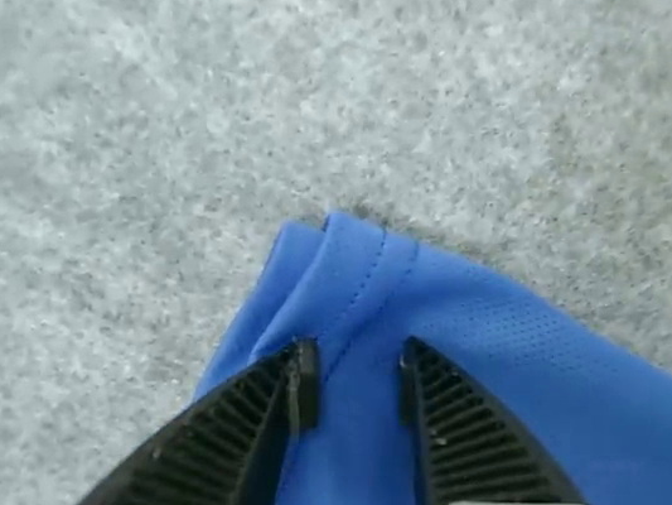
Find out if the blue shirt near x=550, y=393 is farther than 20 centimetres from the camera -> no
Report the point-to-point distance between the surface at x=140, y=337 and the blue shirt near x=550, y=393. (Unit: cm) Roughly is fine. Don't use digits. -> nine centimetres
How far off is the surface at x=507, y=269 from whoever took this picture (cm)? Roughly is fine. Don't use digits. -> thirteen centimetres
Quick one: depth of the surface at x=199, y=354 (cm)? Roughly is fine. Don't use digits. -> thirteen centimetres
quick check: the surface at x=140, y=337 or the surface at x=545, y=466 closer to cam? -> the surface at x=545, y=466
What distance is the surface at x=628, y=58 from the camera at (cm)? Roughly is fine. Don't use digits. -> twelve centimetres
